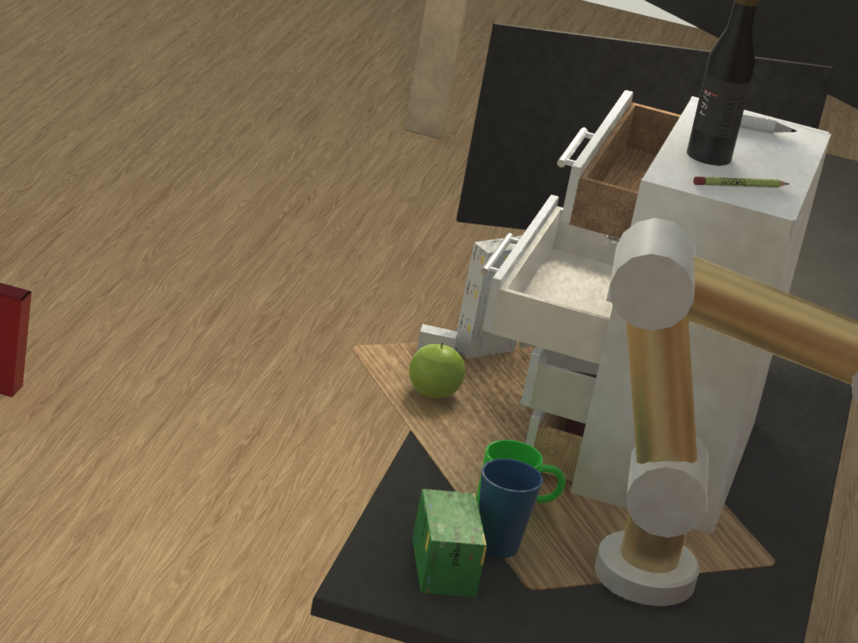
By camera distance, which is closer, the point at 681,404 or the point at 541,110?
the point at 681,404

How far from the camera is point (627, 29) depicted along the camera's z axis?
23.984 ft

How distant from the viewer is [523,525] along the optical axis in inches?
111.66

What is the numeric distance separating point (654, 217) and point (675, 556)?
1.407 feet

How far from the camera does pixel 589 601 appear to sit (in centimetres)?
280.1

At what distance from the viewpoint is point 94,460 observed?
4426mm

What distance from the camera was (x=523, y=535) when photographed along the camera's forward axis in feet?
9.370

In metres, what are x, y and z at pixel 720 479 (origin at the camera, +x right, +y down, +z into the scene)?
(0.384, 0.208, 2.953)

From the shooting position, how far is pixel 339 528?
435.3 centimetres

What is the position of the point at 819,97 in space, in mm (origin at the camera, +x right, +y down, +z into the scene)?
(588, -338, 3376)

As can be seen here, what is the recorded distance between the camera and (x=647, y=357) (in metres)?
2.688

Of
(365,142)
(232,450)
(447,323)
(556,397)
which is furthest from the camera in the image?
(365,142)

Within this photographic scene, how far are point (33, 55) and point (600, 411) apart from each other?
3.662 meters

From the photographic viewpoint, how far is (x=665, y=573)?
9.244 feet

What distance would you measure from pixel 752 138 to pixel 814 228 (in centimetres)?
101.2

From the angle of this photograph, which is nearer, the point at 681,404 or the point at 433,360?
the point at 681,404

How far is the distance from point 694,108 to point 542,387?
1.462 feet
